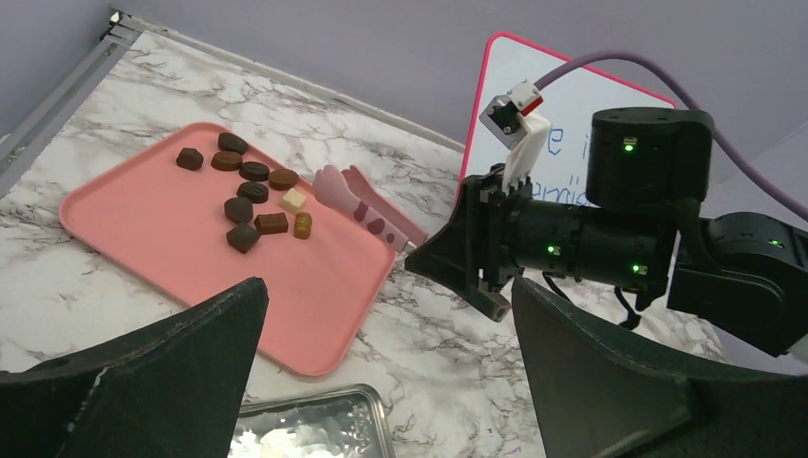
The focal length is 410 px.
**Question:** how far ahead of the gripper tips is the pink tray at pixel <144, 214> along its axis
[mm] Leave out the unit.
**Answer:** 208

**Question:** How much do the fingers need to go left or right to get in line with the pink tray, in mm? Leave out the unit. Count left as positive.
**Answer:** 263

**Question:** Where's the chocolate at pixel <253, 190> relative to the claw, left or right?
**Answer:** left

